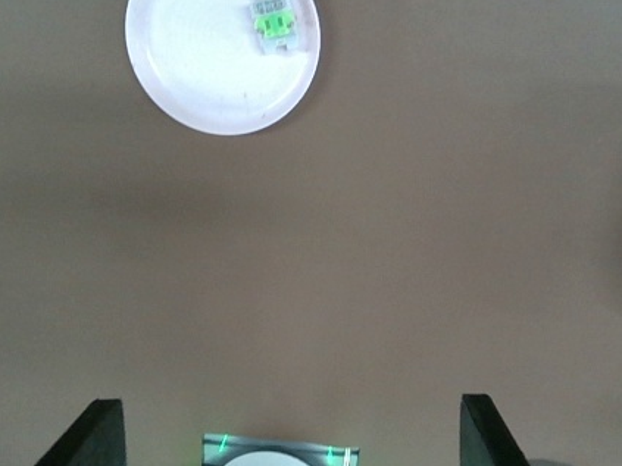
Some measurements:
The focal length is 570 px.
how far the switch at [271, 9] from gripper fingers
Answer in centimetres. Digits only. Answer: 41.8
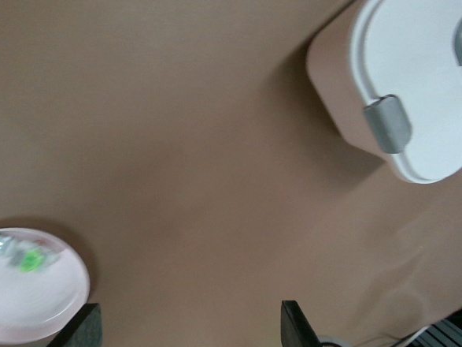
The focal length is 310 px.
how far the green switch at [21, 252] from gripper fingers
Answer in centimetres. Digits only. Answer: 33.3
